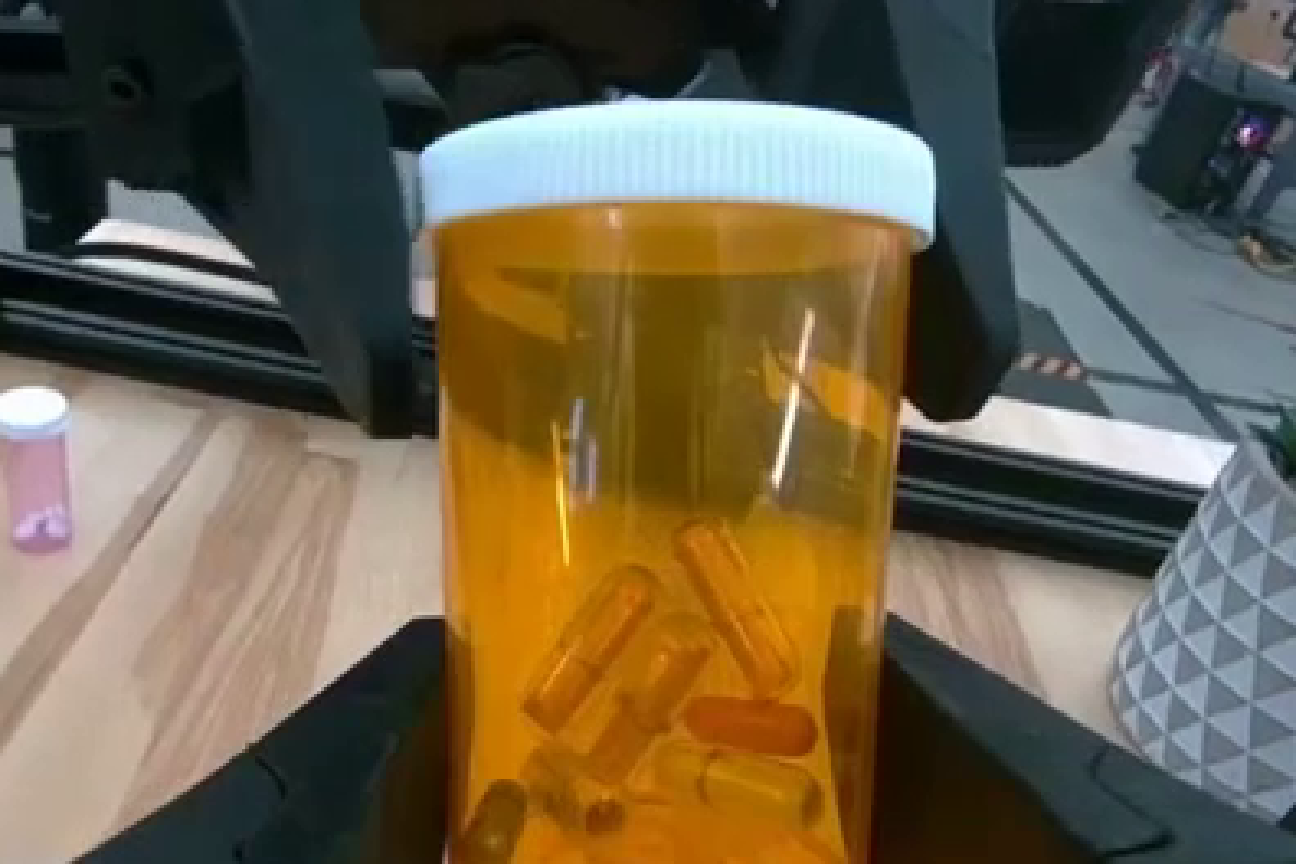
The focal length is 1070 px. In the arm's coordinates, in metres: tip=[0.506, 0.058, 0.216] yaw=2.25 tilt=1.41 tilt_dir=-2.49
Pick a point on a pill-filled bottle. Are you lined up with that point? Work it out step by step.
Pill-filled bottle: at (672, 558)
Spot straight below the gripper: (640, 659)
Offset right in the image ≈ -0.003 m
Offset up in the image ≈ -0.017 m, ignoring height (the point only appears above the landing spot because of the viewpoint)
Image right, in the arm's axes = (cos(yaw), sin(yaw)) = (cos(2.25), sin(2.25)) = (-0.628, 0.778)
Image up, in the arm's axes = (-sin(yaw), cos(yaw)) = (-0.778, -0.628)
Move = offset right × image right + offset up × image up = -0.003 × (-0.628, 0.778) + (-0.017) × (-0.778, -0.628) = (0.015, 0.008) m
New position = tip + move = (0.506, 0.058) + (0.015, 0.008) = (0.521, 0.066) m
Length of the move = √(0.015² + 0.008²) = 0.017 m
Lined up (within 0.02 m)? 0.017 < 0.02, so yes
